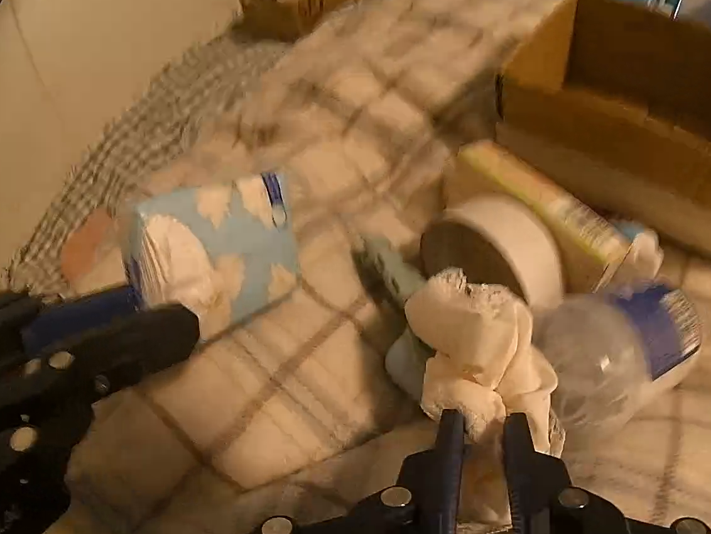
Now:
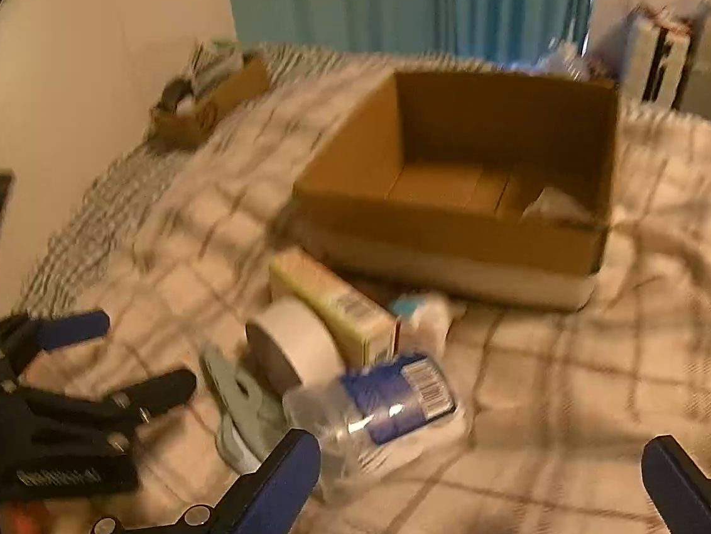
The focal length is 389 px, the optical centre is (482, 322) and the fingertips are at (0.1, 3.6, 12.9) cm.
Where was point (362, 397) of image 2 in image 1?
[643, 325]
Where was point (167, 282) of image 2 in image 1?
[306, 156]
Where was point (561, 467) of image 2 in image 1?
out of view
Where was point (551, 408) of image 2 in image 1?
out of view
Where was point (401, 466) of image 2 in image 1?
[645, 402]
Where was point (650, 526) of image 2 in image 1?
out of view
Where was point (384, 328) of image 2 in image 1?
[626, 251]
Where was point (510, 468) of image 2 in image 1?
out of view
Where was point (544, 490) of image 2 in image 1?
out of view
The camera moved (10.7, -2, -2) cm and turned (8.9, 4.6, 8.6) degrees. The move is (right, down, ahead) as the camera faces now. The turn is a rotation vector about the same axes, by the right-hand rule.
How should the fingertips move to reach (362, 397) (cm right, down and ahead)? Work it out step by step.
Same point in image 1: (643, 325)
Lens distortion: small
With the camera's turn undone = (643, 325) rotated by (-8.9, -4.6, -8.6) degrees = (612, 363)
Disparity in x = 612 − 362 = 250 px
Pixels from centre = 612 − 482 = 130 px
Depth = (focal length × move right − pixels from centre × move ahead) ÷ disparity = (389 × 10.7 − 130 × (-2)) ÷ 250 = (4162.3 − (-260)) ÷ 250 = 4422.3 ÷ 250 = 17.7 cm
Right of the camera ≈ -5.8 cm
Down from the camera ≈ 3.6 cm
Offset = (right, down, depth) − fingertips = (-5.8, 3.6, 17.7) − (0.1, 3.6, 12.9) = (-5.9, 0.0, 4.8) cm
Is that point where the fingertips would close? no
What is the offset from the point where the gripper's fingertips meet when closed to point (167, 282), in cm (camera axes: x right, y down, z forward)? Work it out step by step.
Same point in image 1: (306, 156)
Lens distortion: too large to triangulate
Depth ≈ 22.2 cm
Right of the camera ≈ -24.0 cm
Down from the camera ≈ -3.1 cm
Offset = (right, down, depth) − fingertips = (-24.0, -3.1, 22.2) − (0.1, 3.6, 12.9) = (-24.1, -6.7, 9.3) cm
Is that point where the fingertips would close? no
